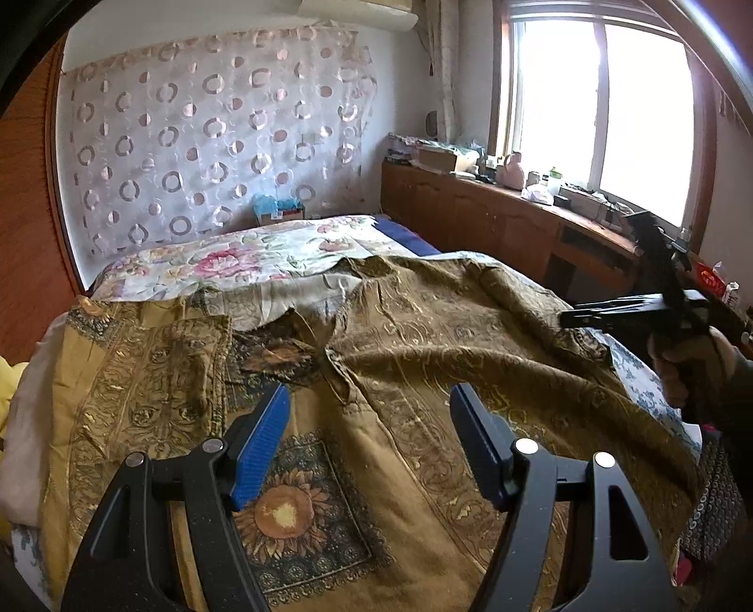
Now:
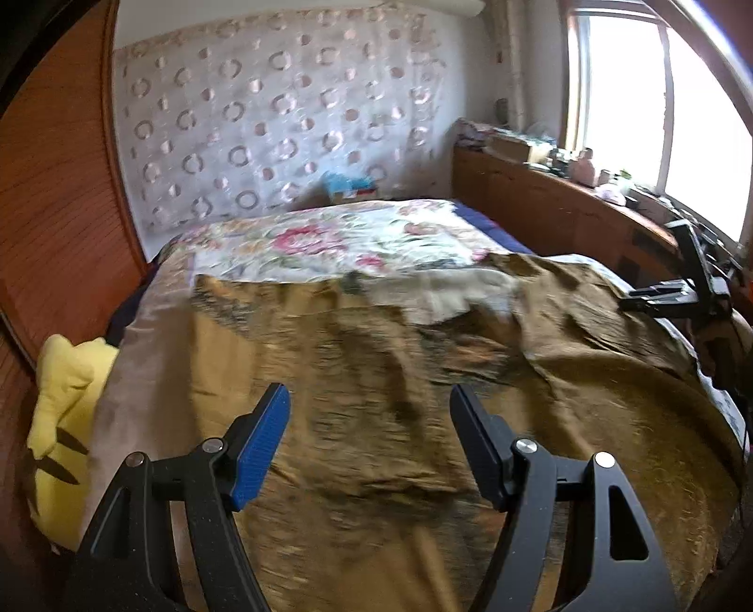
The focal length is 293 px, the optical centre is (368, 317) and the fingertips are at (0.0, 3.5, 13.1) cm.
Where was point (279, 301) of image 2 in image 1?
[136, 317]
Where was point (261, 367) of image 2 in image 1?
[105, 369]
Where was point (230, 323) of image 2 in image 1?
[90, 335]
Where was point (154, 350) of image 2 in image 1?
[44, 358]
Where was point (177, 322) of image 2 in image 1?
[59, 335]
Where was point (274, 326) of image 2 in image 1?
[126, 337]
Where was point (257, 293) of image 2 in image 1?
[120, 311]
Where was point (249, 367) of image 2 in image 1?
[96, 368]
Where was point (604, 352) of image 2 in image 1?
[446, 348]
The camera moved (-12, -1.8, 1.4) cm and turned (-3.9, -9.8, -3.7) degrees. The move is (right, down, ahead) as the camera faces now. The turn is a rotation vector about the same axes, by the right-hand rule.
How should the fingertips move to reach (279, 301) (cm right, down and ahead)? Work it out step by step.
In image 1: (136, 317)
Lens distortion: too large to triangulate
Depth ≈ 25.7 cm
Right of the camera ≈ -8.1 cm
Down from the camera ≈ -1.4 cm
From the fingertips = (right, down, depth) - fingertips = (-8.1, -1.4, 25.7) - (0.0, 3.5, 13.1) = (-8.1, -4.9, 12.6) cm
Between the fingers? no
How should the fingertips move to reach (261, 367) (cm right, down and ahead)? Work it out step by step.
In image 1: (105, 369)
Lens distortion: too large to triangulate
Depth ≈ 19.8 cm
Right of the camera ≈ -7.7 cm
Down from the camera ≈ 3.6 cm
From the fingertips = (right, down, depth) - fingertips = (-7.7, 3.6, 19.8) - (0.0, 3.5, 13.1) = (-7.7, 0.1, 6.7) cm
Between the fingers? no
